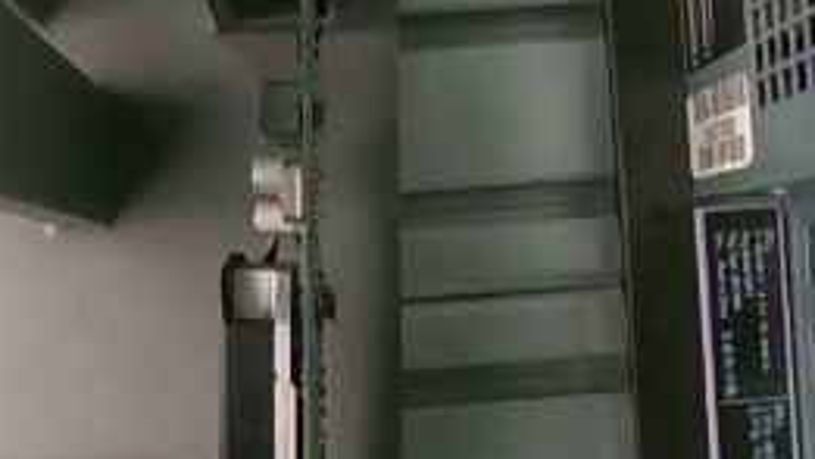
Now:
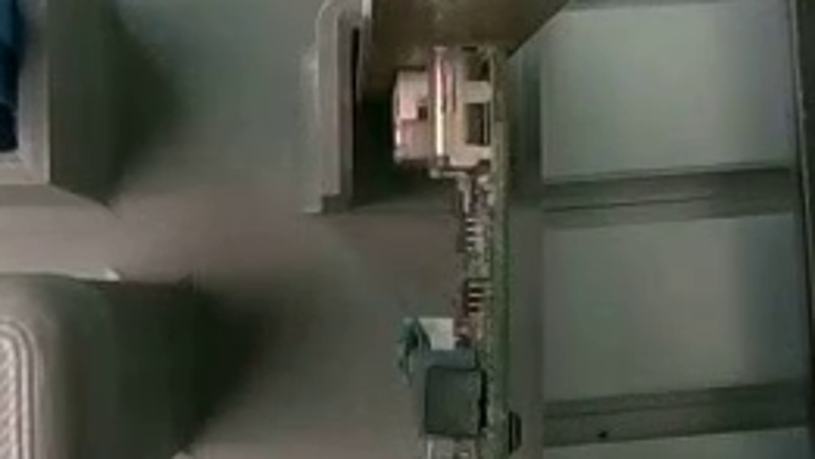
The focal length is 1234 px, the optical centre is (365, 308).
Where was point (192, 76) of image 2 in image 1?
out of view
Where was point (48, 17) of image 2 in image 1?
out of view
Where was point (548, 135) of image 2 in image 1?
out of view
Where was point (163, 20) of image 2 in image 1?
out of view
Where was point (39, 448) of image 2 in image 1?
out of view
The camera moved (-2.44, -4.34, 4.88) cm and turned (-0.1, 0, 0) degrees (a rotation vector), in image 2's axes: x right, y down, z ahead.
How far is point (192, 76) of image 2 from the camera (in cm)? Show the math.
Match in image 1: out of view, so can't triangulate
Depth ≈ 22.0 cm
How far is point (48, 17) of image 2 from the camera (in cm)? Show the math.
Match in image 1: out of view, so can't triangulate
Depth ≈ 18.1 cm
